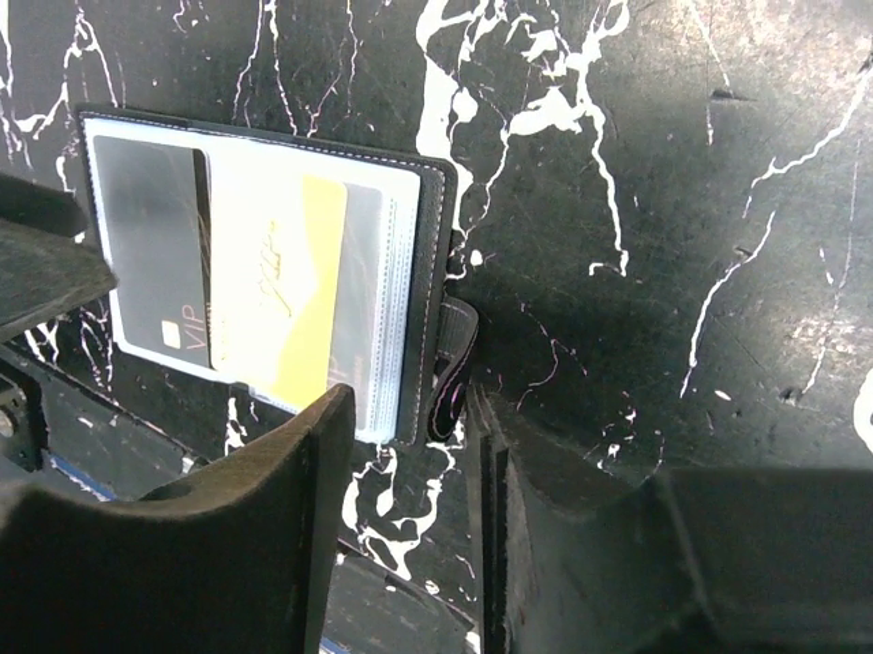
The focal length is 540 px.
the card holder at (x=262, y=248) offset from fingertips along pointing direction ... 5.6 cm
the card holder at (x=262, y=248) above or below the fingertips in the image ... above
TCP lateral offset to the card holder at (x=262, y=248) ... 5.0 cm to the left
